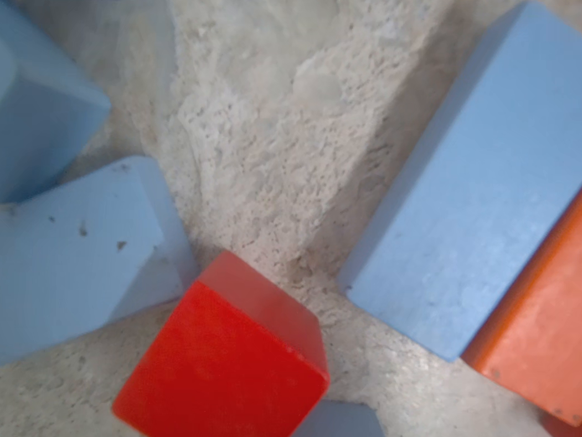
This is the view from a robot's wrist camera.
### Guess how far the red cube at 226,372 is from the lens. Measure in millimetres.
The camera is 61 millimetres from the red cube at 226,372.

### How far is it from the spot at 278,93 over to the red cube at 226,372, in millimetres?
The distance is about 55 millimetres.

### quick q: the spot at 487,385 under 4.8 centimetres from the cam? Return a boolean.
False

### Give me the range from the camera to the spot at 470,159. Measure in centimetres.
The camera is 7.1 centimetres from the spot at 470,159.

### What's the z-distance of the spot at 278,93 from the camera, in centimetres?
Estimated at 8.4 centimetres.

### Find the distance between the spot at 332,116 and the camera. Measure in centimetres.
The depth is 8.5 centimetres.

